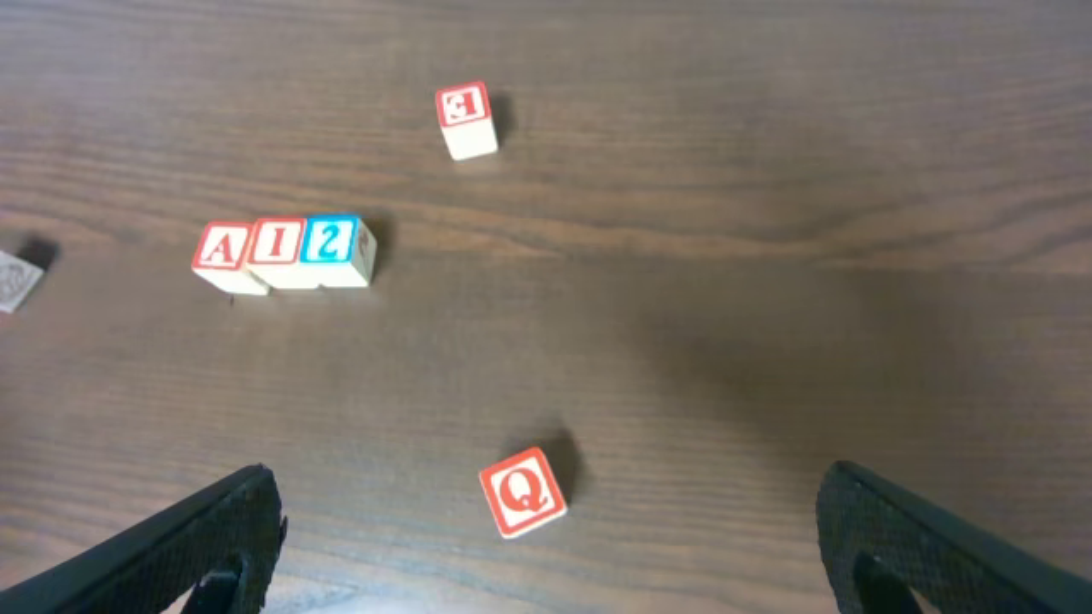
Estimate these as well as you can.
[INFO] the cube seen at (464, 111) - width: 30 mm
[INFO] the letter block seen at (521, 488) - width: 30 mm
[INFO] distance from camera to the cube seen at (464, 111): 325 mm
[INFO] the cube seen at (464, 111) span: 42 mm
[INFO] the cube seen at (464, 111) to the letter block seen at (521, 488) dist: 214 mm
